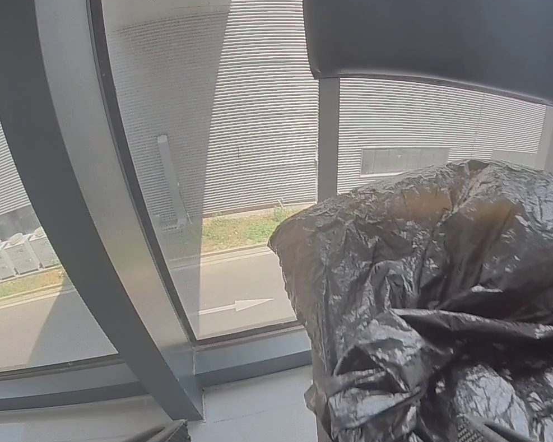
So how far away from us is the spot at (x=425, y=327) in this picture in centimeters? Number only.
13.3
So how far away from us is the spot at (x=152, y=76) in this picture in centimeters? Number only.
37.9
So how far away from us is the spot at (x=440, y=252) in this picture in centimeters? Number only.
17.2
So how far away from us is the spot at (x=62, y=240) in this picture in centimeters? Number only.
29.0
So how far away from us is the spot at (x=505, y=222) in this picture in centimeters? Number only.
15.9
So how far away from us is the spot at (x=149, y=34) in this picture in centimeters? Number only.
35.3
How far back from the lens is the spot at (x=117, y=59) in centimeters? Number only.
35.8
